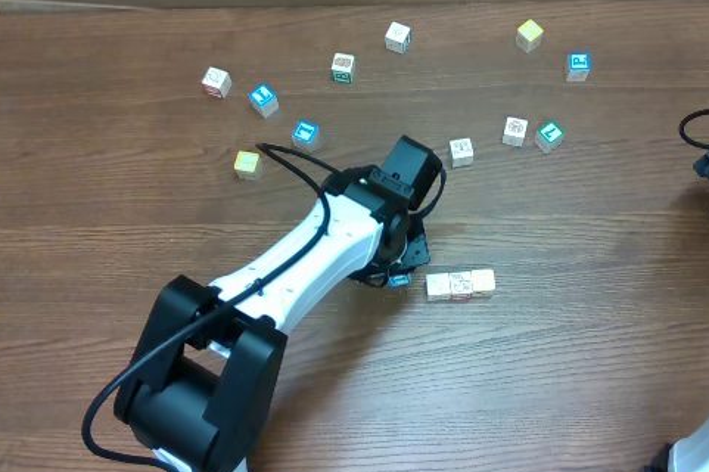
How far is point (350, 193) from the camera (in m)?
0.611
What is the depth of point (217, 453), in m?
0.457
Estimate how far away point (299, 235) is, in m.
0.551
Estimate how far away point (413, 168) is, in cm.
69.1
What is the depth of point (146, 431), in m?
0.473
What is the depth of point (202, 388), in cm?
47.8
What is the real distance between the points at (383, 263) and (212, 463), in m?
0.343
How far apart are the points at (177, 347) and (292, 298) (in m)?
0.086
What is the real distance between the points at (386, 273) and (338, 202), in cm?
21.7
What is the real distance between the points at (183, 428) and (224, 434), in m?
0.032
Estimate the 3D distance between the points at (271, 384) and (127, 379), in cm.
10.0
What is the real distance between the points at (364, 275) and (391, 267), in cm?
3.3
